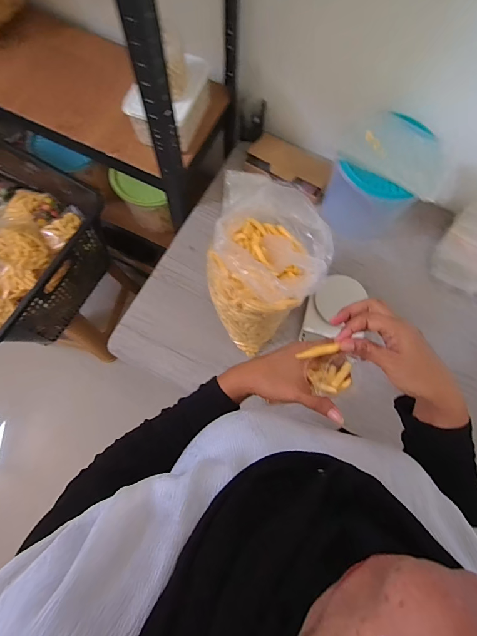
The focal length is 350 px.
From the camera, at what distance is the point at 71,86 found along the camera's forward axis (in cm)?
87.1

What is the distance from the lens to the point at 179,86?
2.219 ft

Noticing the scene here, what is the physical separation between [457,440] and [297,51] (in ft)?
2.825

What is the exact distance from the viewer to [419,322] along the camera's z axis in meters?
0.820

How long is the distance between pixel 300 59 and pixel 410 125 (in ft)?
1.064

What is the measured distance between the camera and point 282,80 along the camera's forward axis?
0.849 metres

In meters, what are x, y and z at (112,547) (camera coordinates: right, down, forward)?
(-0.079, 0.143, 0.218)

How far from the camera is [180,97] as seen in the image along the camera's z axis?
2.245 feet

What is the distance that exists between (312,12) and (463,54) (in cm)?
33.9

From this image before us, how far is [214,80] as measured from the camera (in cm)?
81.0

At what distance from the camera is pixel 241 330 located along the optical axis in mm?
670

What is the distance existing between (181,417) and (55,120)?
2.566 feet

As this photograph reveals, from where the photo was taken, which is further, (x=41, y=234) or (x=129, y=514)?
(x=41, y=234)

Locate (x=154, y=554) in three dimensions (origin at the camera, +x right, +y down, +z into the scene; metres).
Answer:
(-0.052, 0.147, 0.216)

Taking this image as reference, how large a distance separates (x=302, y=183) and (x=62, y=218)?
61.5cm

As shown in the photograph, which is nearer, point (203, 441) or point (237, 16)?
point (203, 441)

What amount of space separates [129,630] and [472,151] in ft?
3.667

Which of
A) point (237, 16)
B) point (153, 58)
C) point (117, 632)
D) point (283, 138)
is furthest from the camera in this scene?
point (283, 138)

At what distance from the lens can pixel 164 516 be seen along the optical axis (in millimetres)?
245

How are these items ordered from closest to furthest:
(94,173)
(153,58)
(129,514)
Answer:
(129,514) < (153,58) < (94,173)

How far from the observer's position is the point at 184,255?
0.825 metres

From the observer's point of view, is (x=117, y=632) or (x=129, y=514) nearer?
(x=117, y=632)

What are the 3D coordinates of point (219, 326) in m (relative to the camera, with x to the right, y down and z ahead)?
(-0.042, 0.019, 0.772)
